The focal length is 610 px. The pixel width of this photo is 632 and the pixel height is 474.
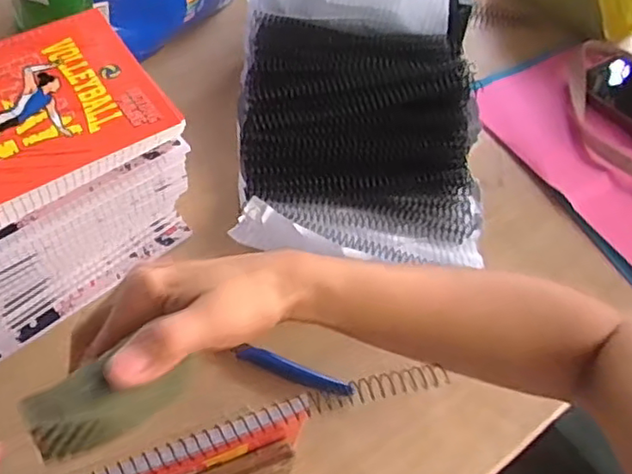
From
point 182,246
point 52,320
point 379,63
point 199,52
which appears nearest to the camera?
point 52,320

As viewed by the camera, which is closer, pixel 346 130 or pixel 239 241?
pixel 239 241

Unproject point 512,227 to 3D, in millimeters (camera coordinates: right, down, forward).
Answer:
(174, -11, 585)

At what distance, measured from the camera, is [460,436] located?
49.6cm

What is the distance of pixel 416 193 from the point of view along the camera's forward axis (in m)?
0.59

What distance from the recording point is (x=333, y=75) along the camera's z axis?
0.58 m

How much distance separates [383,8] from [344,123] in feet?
0.45

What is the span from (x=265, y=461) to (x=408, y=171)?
325 millimetres

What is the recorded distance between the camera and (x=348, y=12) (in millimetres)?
626

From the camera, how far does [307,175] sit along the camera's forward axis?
0.57 metres

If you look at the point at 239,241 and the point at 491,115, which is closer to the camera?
the point at 239,241

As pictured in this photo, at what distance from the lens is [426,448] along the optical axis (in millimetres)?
482

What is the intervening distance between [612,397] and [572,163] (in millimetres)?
353

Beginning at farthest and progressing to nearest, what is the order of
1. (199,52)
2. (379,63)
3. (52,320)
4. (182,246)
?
1. (199,52)
2. (379,63)
3. (182,246)
4. (52,320)

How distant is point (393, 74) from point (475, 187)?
134 mm

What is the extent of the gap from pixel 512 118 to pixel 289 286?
0.48 meters

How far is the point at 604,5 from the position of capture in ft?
2.23

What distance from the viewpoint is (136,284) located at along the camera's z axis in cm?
29.1

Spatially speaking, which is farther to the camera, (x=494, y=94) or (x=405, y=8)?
(x=494, y=94)

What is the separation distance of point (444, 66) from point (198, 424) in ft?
1.32

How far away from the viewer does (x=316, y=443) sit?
1.548ft

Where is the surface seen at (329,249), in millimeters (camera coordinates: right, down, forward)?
(8, 8, 492)

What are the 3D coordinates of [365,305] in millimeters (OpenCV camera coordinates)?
(24, 36, 337)
